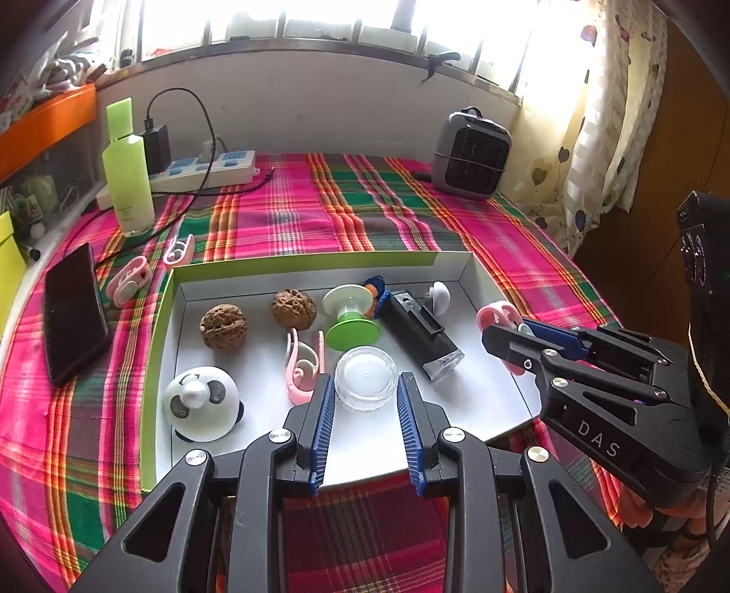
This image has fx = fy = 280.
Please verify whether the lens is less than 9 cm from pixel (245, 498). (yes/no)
yes
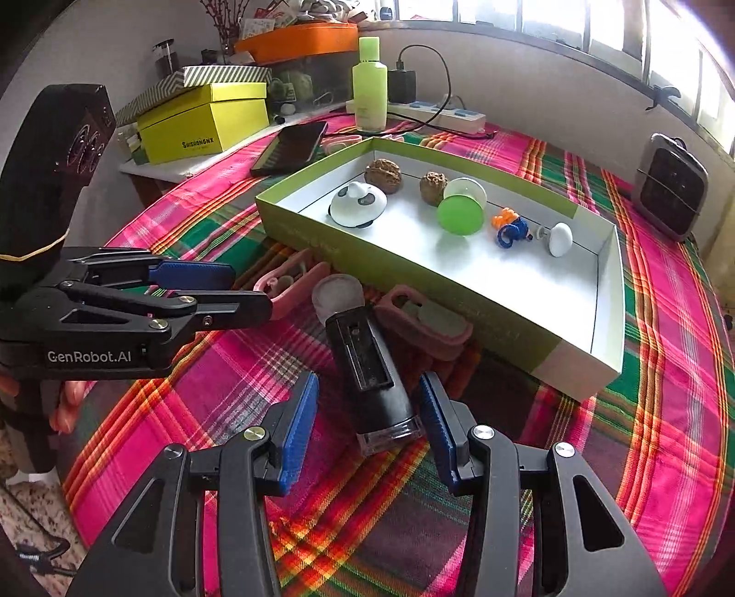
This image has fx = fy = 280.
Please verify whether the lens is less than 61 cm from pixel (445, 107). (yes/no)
yes
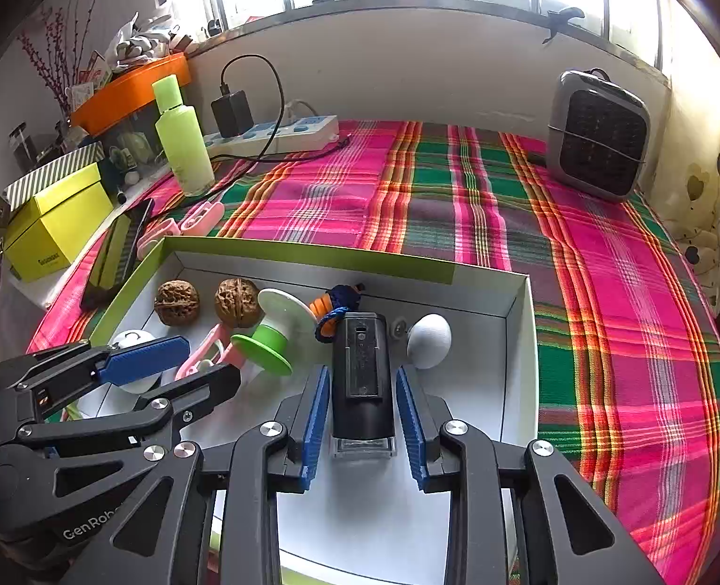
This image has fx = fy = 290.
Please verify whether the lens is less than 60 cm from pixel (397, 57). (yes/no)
yes
